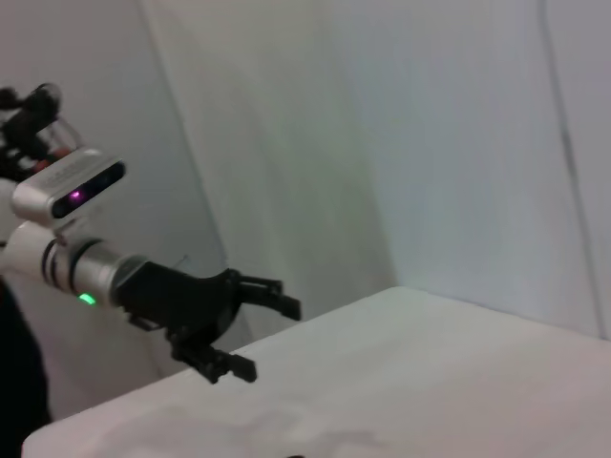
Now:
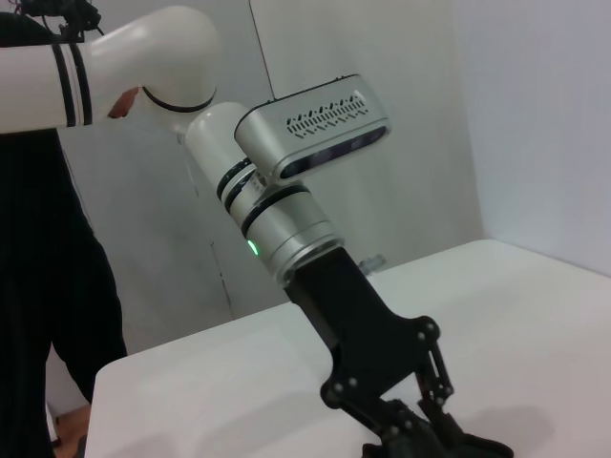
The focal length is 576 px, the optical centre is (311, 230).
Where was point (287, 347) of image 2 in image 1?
[214, 399]
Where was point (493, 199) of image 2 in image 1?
[398, 249]
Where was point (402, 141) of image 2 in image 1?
[317, 202]
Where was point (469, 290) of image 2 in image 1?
[381, 332]
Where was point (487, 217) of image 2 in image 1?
[394, 265]
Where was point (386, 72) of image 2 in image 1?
[298, 141]
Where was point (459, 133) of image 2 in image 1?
[367, 192]
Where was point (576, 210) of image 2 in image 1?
[465, 253]
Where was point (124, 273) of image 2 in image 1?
[42, 351]
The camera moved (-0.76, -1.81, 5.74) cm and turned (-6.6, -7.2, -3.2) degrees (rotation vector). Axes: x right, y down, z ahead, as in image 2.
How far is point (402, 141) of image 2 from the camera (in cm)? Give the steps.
In image 1: (317, 202)
Lens distortion: small
Corrected for the turn = (317, 202) rotated by (6.6, 7.2, 3.2) degrees = (394, 137)
Shift in x = 394 - 402 = -8 px, too small to triangulate
Depth: about 126.9 cm
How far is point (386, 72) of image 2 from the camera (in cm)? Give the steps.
In image 1: (298, 141)
Lens distortion: small
Corrected for the turn = (298, 141) rotated by (6.6, 7.2, 3.2) degrees = (378, 72)
Shift in x = 378 - 386 = -8 px, too small to triangulate
Depth: about 125.0 cm
